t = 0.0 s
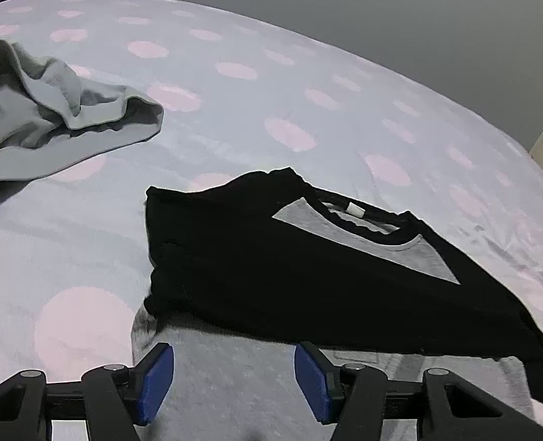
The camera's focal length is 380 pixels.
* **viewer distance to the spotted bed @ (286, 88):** 58.1 centimeters
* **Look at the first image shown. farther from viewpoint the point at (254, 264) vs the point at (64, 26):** the point at (64, 26)
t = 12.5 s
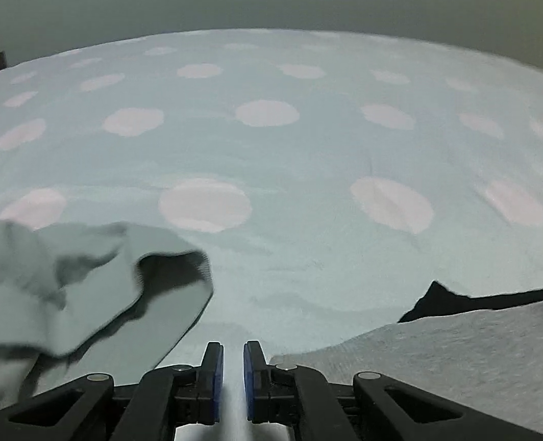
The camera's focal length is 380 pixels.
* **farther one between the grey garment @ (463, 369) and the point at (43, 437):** the grey garment @ (463, 369)
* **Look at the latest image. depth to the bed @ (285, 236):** 25.6 centimeters
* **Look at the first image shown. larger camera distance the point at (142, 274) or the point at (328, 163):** the point at (328, 163)
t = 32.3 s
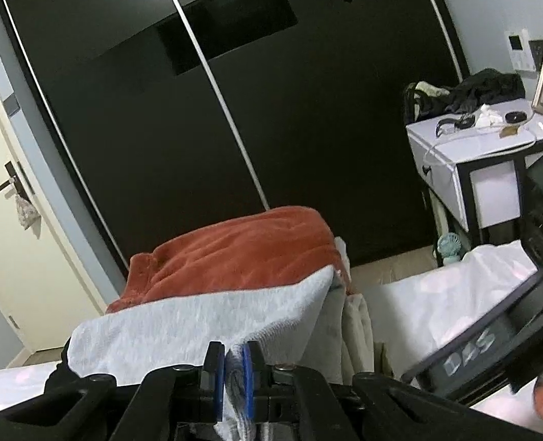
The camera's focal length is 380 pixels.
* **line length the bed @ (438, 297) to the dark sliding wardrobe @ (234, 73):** 107.2 centimeters
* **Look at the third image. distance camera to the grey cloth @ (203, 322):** 30.4 centimeters
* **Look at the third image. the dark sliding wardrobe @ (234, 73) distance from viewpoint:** 131.2 centimeters
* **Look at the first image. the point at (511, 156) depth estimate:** 90.5 centimeters
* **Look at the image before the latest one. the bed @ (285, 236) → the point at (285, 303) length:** 5.6 centimeters
